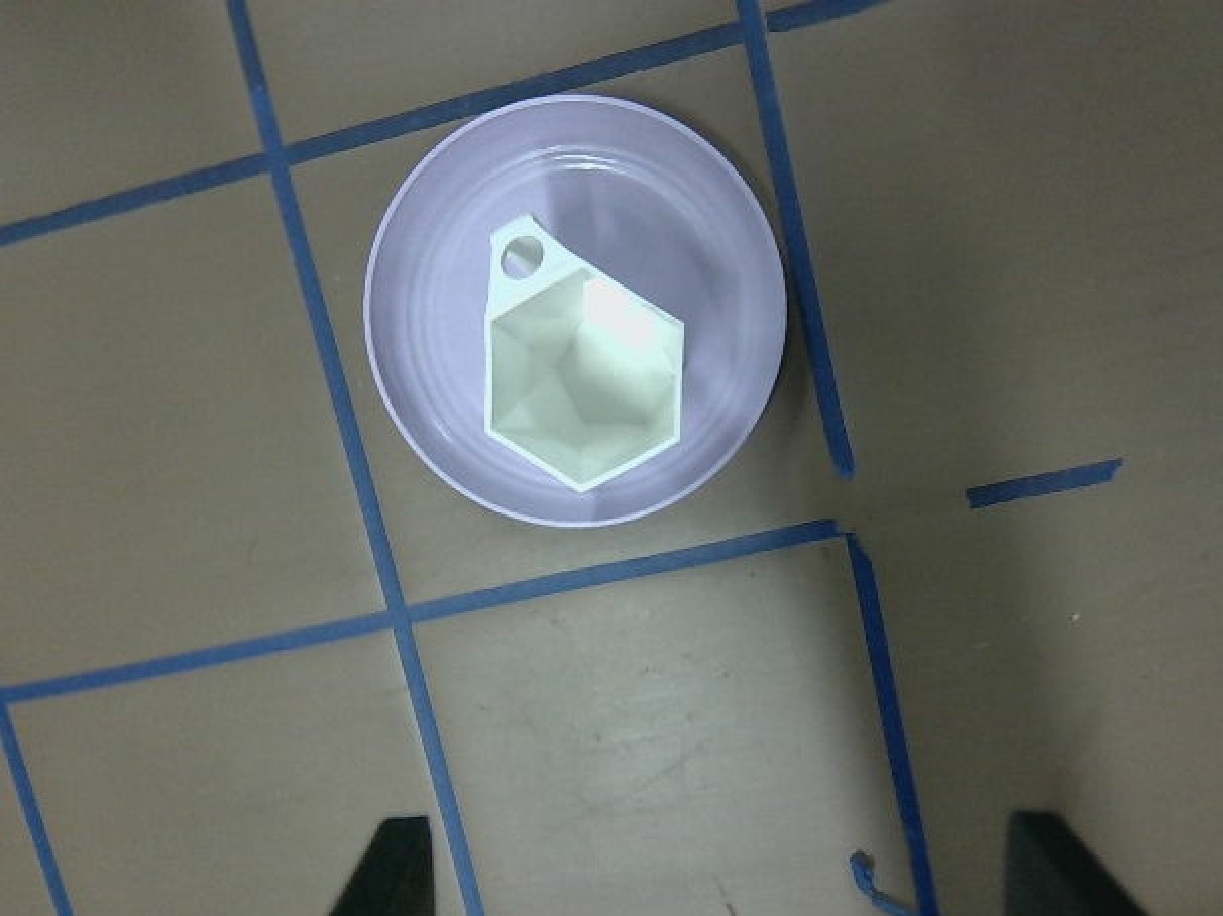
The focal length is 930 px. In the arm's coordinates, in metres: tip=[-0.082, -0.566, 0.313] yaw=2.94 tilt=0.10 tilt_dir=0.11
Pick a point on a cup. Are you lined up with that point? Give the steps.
Cup: at (582, 374)
Spot straight below the gripper: (733, 518)
Error right in the image ≈ -0.070 m
Error up in the image ≈ 0.072 m
Image right, in the arm's axes = (cos(yaw), sin(yaw)) = (cos(2.94), sin(2.94)) = (-0.980, 0.200)
Image up, in the arm's axes = (-sin(yaw), cos(yaw)) = (-0.200, -0.980)
Move = error right * image right + error up * image up = -0.070 * (-0.980, 0.200) + 0.072 * (-0.200, -0.980) = (0.054, -0.085) m
Goal = tip + move = (-0.082, -0.566) + (0.054, -0.085) = (-0.028, -0.651) m
Distance to move = sqrt(0.054^2 + (-0.085)^2) = 0.101 m
Lined up (within 0.02 m)? 0.101 >= 0.02, so no
